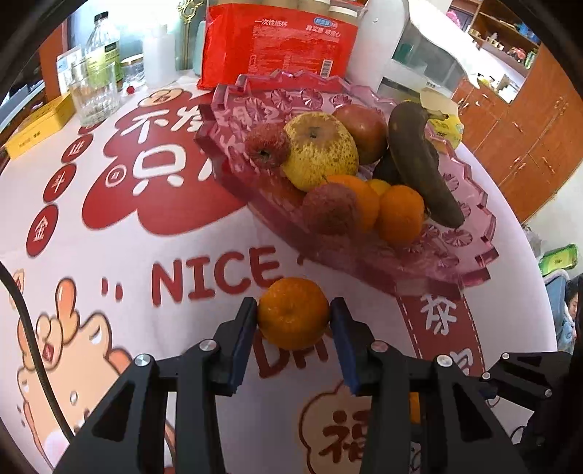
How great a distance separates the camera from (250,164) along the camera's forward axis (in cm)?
14.6

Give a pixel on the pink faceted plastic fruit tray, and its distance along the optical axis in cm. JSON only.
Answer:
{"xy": [474, 233], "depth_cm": 14.4}

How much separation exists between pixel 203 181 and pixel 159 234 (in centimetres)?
6.2

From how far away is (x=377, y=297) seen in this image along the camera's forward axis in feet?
0.527

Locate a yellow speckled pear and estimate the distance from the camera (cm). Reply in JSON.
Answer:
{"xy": [321, 151], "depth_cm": 14.7}

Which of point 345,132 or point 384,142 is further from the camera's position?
point 384,142

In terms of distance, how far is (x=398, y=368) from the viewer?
0.209 feet

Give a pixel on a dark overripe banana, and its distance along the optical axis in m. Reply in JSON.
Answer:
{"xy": [419, 164], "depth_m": 0.143}

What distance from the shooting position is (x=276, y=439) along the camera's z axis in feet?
0.323

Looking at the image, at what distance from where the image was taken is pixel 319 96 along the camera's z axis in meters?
0.223

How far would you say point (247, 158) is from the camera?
14.5cm

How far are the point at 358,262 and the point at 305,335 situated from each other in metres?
0.049

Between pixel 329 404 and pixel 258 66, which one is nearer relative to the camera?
pixel 329 404

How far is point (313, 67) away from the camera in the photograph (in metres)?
0.303

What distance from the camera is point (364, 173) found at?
215 millimetres

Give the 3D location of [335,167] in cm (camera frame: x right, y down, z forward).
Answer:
(3.2, -5.7, 15.1)

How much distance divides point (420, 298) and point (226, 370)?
16.8cm

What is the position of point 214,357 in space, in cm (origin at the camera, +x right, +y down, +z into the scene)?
(-2.8, 4.1, 7.3)

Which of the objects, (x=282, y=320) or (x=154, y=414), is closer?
(x=154, y=414)

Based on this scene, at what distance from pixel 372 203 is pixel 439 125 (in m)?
0.336
